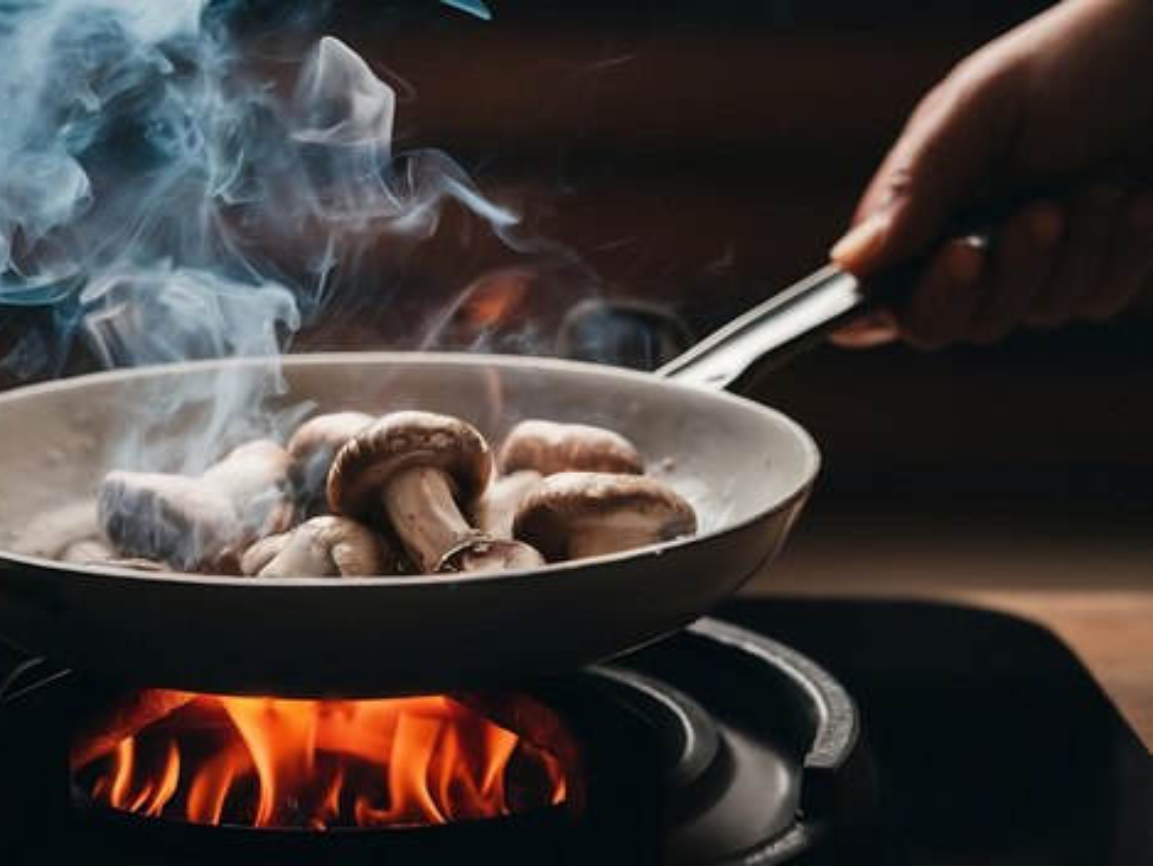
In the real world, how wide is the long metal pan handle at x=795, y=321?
2.1 cm.
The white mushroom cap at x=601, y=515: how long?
5.0 cm.
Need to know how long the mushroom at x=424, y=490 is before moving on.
6.1 cm.
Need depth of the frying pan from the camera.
66.6 cm.
